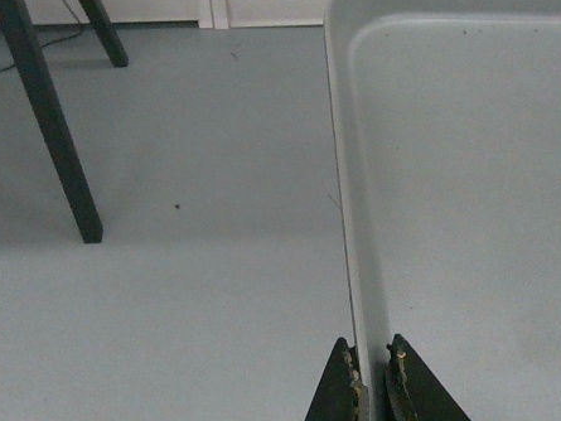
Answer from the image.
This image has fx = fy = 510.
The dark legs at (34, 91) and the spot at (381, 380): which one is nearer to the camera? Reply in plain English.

I'd say the spot at (381, 380).

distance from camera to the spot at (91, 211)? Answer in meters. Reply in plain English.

Around 1.075 meters.

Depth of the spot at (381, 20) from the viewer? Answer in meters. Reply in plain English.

0.169 meters from the camera.

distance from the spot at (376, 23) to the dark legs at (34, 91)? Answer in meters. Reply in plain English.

I'd say 0.873 meters.

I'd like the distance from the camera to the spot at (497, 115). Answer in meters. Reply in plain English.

Close to 0.143 meters.

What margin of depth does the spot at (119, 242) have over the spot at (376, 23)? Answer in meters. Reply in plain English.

It's 0.942 meters farther away.

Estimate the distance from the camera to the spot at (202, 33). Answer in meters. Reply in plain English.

1.530 meters or so.

